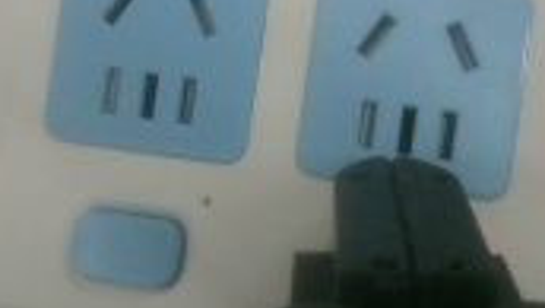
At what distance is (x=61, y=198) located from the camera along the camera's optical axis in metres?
0.115

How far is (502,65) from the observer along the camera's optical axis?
10.6 cm

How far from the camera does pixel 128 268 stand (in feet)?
0.369

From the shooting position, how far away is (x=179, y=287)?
0.369ft

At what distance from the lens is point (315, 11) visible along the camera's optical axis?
0.111m

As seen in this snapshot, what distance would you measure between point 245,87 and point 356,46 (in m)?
0.019

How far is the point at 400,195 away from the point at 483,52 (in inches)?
1.39

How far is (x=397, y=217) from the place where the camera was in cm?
8.1

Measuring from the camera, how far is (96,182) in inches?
4.51

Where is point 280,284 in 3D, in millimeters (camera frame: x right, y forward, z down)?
(2, 110, 21)

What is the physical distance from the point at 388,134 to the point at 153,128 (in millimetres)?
38

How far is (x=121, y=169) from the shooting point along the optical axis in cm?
11.4

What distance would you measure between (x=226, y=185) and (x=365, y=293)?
0.043 m

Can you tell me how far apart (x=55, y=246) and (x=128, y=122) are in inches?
0.93

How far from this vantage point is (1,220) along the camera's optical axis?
117mm

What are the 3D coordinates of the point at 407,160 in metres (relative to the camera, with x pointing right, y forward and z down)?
(0.021, 0.108, 0.001)

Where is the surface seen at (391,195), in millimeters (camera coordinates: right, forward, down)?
(15, 85, 5)

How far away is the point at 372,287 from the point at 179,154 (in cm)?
4.9
